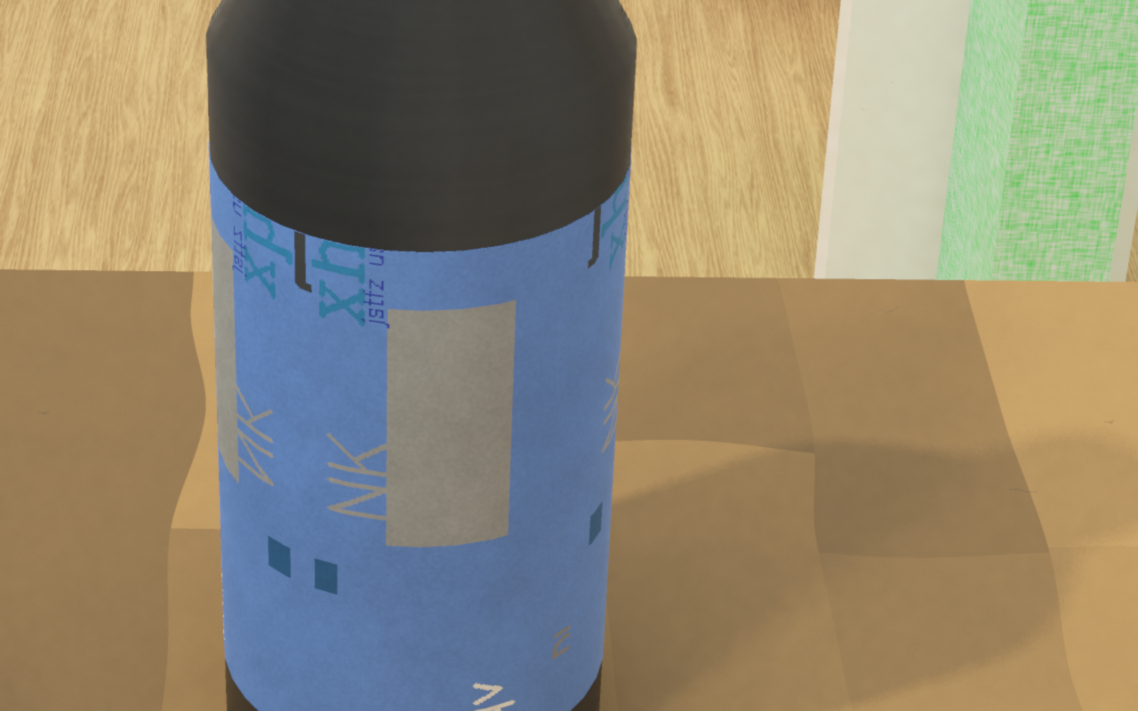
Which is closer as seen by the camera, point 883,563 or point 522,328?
point 522,328

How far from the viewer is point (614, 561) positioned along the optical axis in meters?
0.59

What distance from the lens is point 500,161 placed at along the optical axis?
0.45 meters

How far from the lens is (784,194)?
2421 mm

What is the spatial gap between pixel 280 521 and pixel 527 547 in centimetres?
4.1

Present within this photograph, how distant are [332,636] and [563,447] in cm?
5.1

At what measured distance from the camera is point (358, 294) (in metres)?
0.46

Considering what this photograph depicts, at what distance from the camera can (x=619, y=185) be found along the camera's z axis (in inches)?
18.74

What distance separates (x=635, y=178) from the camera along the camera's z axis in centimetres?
243.4

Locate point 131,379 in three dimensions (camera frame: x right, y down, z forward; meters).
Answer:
(-0.093, 0.005, 0.635)

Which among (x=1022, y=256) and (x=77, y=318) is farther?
(x=1022, y=256)

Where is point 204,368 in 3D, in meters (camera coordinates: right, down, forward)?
(-0.078, 0.003, 0.640)

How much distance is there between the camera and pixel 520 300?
1.531 feet

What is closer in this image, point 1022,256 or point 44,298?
point 44,298

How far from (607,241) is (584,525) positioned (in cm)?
5.5

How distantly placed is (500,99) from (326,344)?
5.0 cm

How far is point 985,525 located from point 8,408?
204 mm

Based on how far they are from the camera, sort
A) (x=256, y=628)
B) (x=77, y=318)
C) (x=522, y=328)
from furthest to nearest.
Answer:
(x=77, y=318), (x=256, y=628), (x=522, y=328)

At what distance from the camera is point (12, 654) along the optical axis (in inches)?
21.88

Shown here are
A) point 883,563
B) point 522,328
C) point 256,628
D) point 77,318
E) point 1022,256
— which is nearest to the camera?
point 522,328

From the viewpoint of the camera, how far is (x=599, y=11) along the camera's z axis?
463mm

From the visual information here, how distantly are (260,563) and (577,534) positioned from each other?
0.176ft

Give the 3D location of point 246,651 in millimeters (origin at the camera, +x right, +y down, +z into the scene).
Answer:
(-56, 51, 518)
